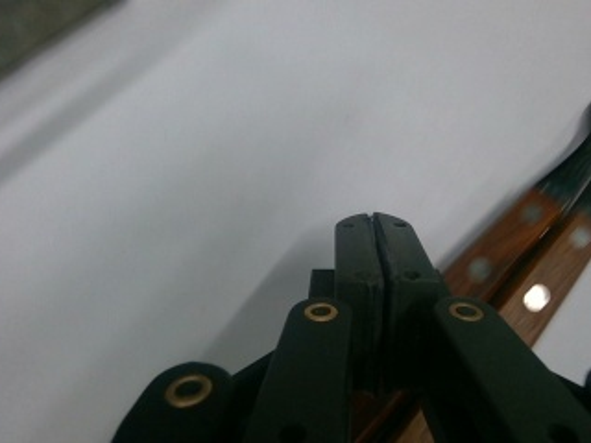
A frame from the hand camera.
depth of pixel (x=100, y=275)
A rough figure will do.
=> 0.12 metres
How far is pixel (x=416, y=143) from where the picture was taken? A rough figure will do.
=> 0.14 metres
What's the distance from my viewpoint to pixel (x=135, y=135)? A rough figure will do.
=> 0.14 metres
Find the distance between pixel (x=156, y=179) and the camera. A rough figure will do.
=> 0.14 metres
